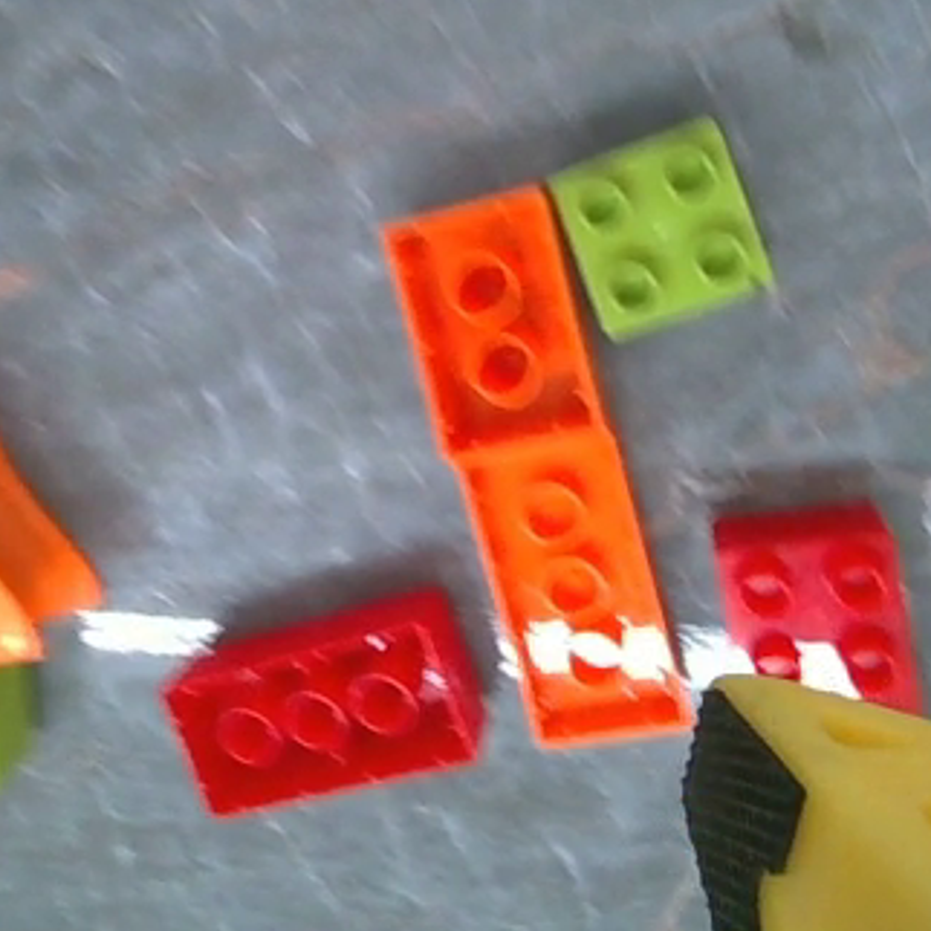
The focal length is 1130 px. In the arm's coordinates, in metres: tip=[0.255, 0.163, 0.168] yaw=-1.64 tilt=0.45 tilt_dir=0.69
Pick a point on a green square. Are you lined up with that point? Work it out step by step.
Green square: at (660, 224)
Where the gripper would land: (539, 397)
Gap right in the image ≈ 0.021 m
Gap up in the image ≈ 0.034 m
Image right, in the arm's axes = (cos(yaw), sin(yaw)) = (cos(-1.64), sin(-1.64)) = (-0.069, -0.998)
Image up, in the arm's axes = (-sin(yaw), cos(yaw)) = (0.998, -0.069)
Move = gap right · image right + gap up · image up = 0.021 · (-0.069, -0.998) + 0.034 · (0.998, -0.069) = (0.032, -0.023) m
New position = tip + move = (0.255, 0.163) + (0.032, -0.023) = (0.287, 0.140) m
Length of the move = √(0.032² + (-0.023)²) = 0.039 m
Lined up (within 0.02 m)? 0.039 ≥ 0.02, so no
